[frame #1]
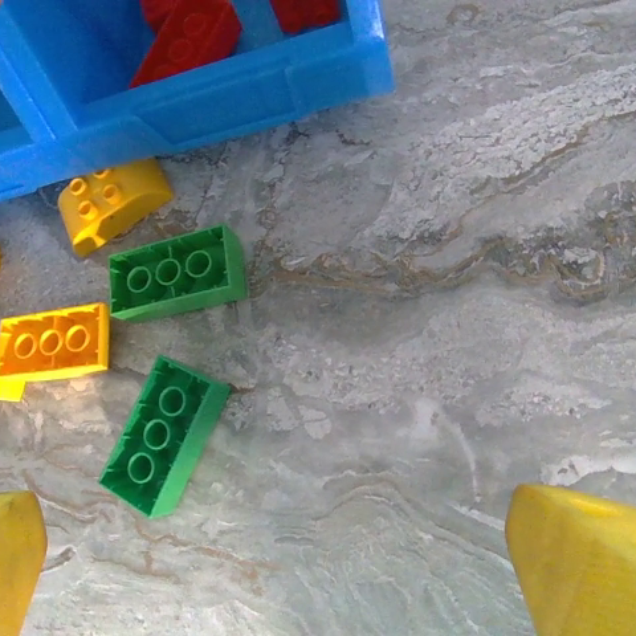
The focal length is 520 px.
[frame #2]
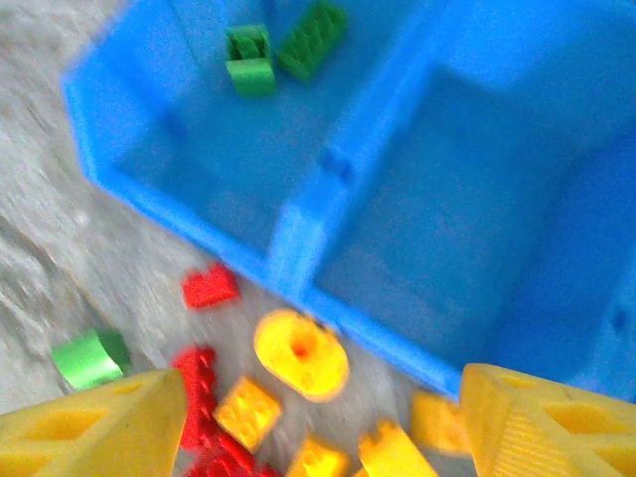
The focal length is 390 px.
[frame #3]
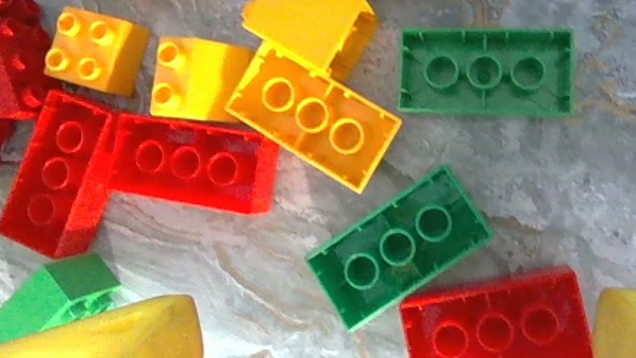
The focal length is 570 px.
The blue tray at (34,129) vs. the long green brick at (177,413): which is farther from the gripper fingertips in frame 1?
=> blue tray
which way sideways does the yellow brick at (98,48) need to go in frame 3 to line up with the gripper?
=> right
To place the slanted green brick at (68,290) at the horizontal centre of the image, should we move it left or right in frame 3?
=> right
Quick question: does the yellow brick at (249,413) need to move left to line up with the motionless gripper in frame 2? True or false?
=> false
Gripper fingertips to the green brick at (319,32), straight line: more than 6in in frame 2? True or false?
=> true
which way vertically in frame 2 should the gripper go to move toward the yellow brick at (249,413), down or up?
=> down
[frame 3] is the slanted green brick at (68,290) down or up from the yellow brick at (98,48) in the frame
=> down
